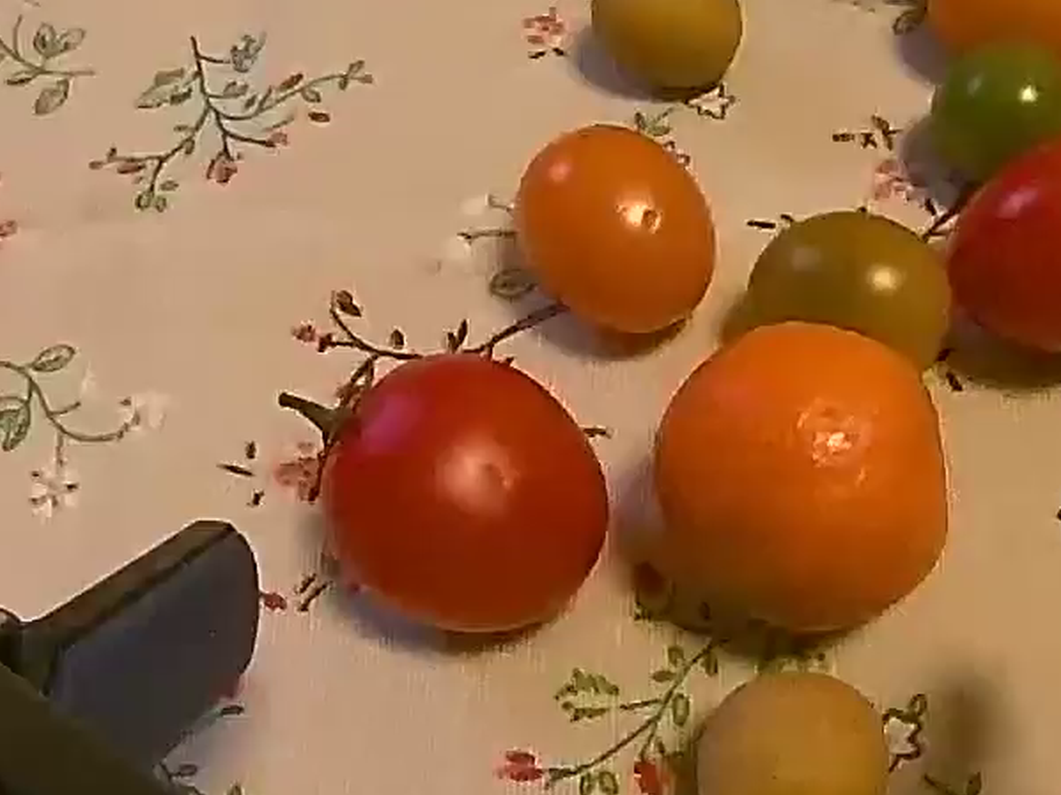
Grasp planning: width of the orange tomato at (615, 232), in mm?

35 millimetres

Estimate the distance that separates the pale round fruit at (792, 751) and the orange tomato at (615, 232). (Unit: mm)

85 millimetres

the pale round fruit at (792, 751) vs the orange tomato at (615, 232), which is further away

the orange tomato

